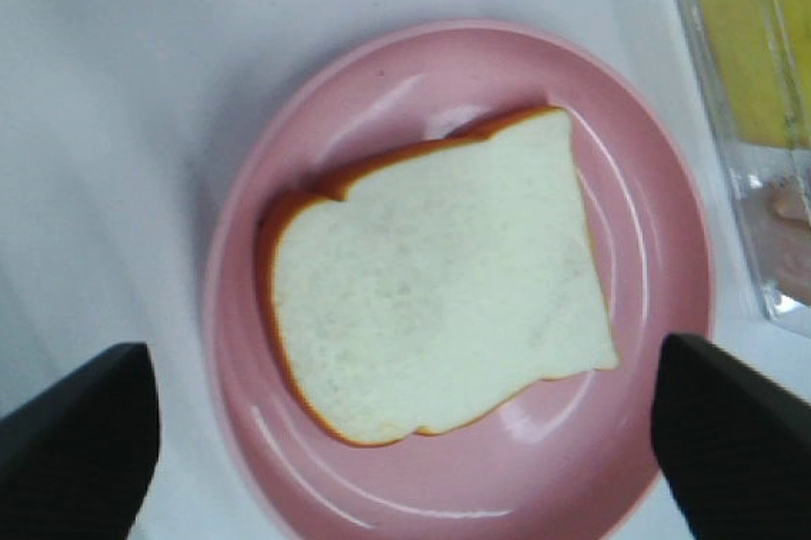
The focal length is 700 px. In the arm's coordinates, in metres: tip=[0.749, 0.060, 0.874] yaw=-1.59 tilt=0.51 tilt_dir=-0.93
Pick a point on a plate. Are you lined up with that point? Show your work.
Plate: pixel (507, 495)
Going straight down, the gripper lands at: (245, 274)
Gap right in the image ≈ 0.112 m
Gap up in the image ≈ -0.099 m
Image right, in the arm's axes = (cos(yaw), sin(yaw)) = (cos(-1.59), sin(-1.59)) = (-0.019, -1.000)
Image up, in the arm's axes = (-sin(yaw), cos(yaw)) = (1.000, -0.019)
Move = gap right × image right + gap up × image up = 0.112 × (-0.019, -1.000) + (-0.099) × (1.000, -0.019) = (-0.101, -0.110) m
Target = tip + move = (0.749, 0.060) + (-0.101, -0.110) = (0.648, -0.050) m
Length of the move = √((-0.101)² + (-0.110)²) = 0.149 m
Lined up (within 0.02 m)? 0.149 ≥ 0.02, so no
